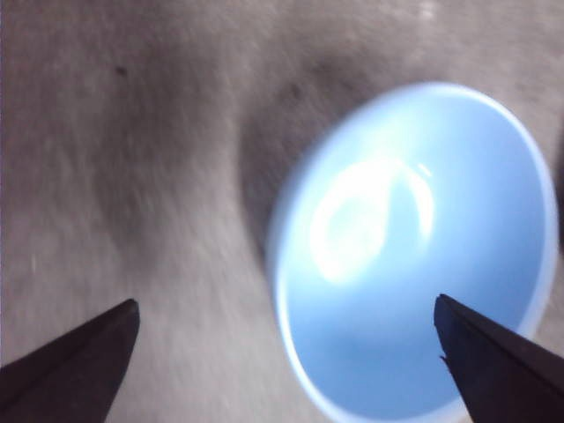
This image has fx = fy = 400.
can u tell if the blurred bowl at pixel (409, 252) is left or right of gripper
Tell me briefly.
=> Right, that's it.
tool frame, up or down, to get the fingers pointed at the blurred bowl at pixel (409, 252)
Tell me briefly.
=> The gripper should go down.
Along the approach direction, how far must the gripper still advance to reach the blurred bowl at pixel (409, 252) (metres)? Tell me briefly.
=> About 0.092 m along the axis.
